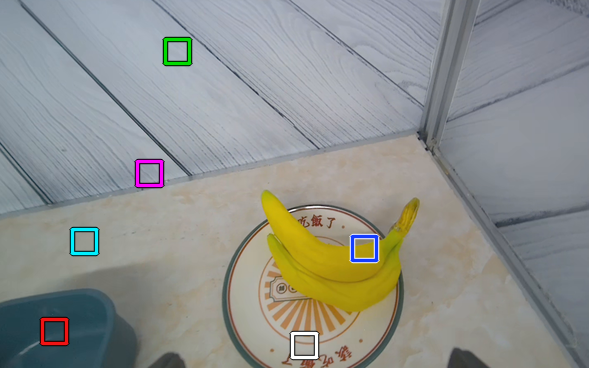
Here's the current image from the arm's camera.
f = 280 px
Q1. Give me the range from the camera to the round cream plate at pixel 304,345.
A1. About 27.0 cm.

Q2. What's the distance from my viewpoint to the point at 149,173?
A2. 50.1 cm, roughly.

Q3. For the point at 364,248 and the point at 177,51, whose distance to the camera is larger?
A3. The point at 177,51 lies farther out.

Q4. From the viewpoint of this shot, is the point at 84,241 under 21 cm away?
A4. no

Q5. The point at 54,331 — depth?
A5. Maybe 32.1 cm.

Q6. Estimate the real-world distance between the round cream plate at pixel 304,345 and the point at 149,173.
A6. That's roughly 38.3 cm.

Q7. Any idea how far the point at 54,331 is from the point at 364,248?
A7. roughly 34.8 cm

